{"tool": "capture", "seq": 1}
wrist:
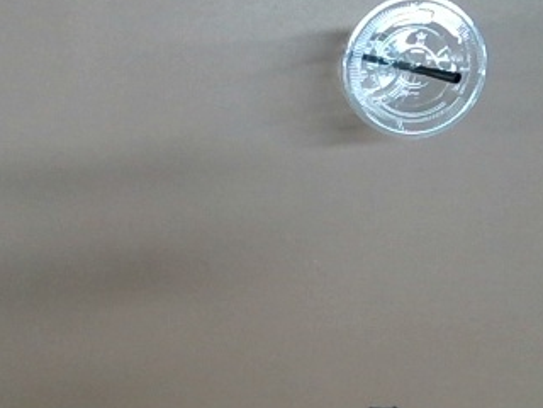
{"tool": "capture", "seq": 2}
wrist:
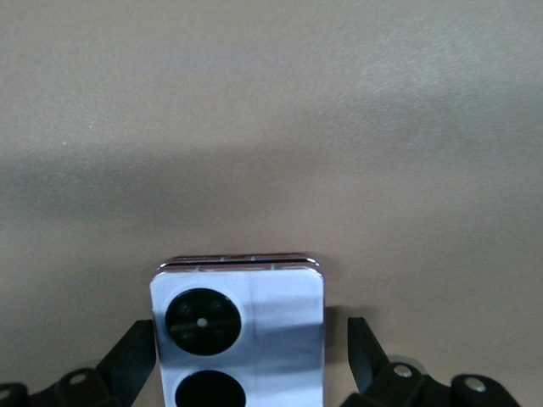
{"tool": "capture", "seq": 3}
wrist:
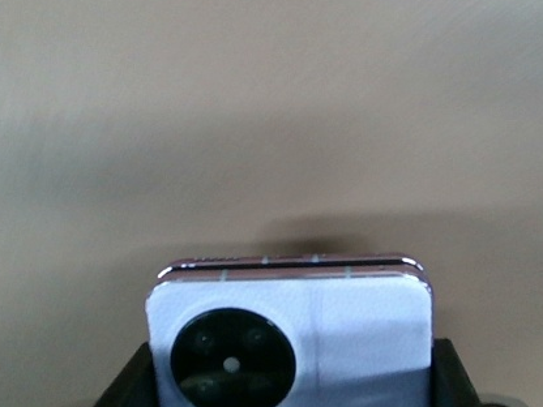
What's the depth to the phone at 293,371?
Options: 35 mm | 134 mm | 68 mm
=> 134 mm
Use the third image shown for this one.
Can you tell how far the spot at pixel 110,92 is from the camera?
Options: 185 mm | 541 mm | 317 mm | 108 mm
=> 185 mm
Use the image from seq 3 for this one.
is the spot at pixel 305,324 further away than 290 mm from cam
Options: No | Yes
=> No
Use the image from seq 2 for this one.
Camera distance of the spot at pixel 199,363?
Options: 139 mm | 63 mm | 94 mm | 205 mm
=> 139 mm
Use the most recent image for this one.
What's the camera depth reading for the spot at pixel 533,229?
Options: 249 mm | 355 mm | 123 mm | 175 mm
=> 175 mm
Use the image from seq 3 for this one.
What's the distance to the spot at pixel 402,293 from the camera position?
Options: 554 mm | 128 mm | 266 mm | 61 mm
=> 128 mm
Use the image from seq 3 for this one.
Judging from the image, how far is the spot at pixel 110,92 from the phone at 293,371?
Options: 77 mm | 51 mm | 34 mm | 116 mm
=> 116 mm
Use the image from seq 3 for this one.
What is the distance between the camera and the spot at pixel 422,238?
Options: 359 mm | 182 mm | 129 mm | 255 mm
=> 182 mm
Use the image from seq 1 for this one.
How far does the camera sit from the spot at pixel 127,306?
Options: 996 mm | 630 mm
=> 630 mm
